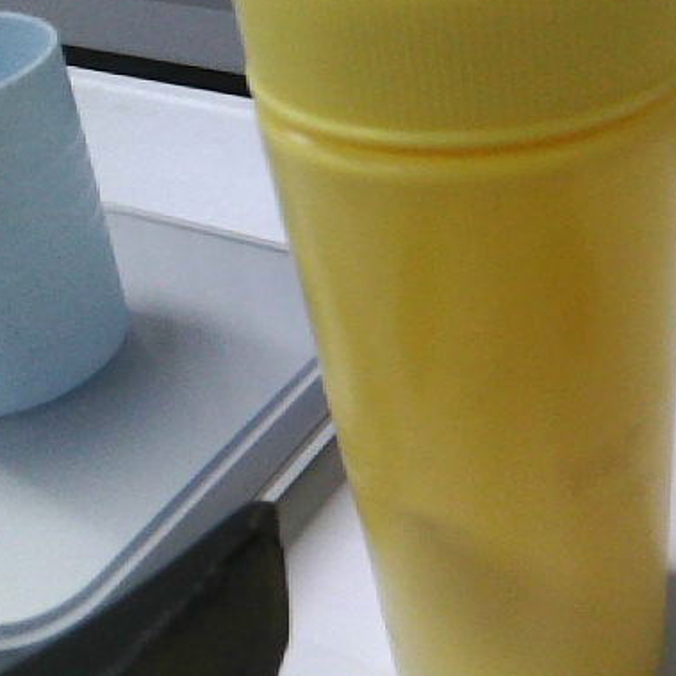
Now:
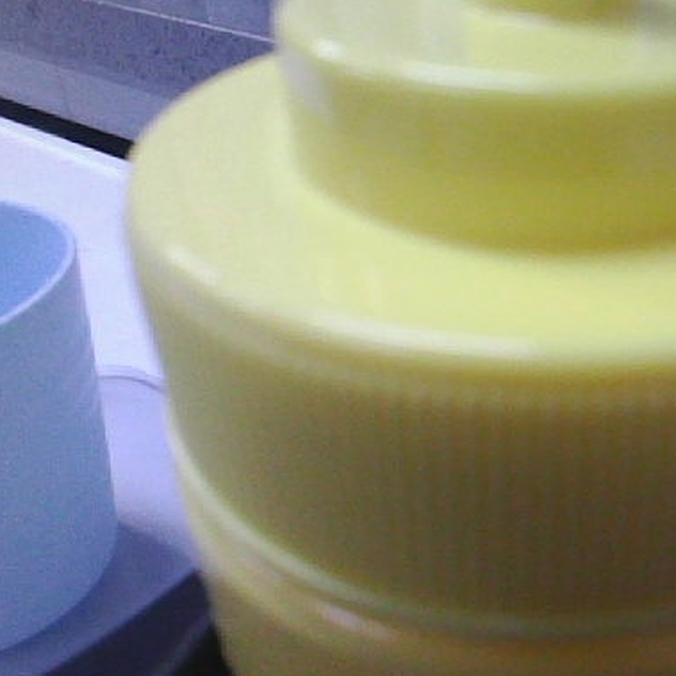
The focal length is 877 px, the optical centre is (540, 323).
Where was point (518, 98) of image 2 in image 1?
out of view
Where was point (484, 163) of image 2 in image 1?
out of view
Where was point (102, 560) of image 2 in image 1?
[124, 329]
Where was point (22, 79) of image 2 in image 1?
out of view
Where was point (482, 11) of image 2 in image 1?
out of view
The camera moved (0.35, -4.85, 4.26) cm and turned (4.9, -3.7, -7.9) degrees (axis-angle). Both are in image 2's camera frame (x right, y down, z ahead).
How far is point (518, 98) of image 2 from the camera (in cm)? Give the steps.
Match in image 1: out of view, so can't triangulate
Depth by eye ≈ 5.1 cm
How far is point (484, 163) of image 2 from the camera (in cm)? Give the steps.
Match in image 1: out of view, so can't triangulate
Depth by eye ≈ 5.3 cm
